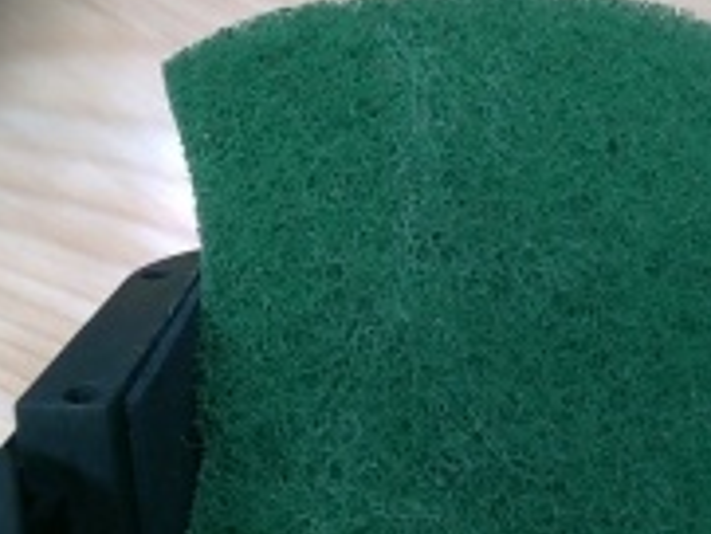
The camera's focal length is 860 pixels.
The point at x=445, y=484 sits 3 in from the camera.
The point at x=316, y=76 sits 3 in from the camera.
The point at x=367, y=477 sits 3 in from the camera.
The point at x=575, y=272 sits 3 in from the camera.
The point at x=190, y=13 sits 8 in from the camera.
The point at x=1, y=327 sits 7 in from the camera.
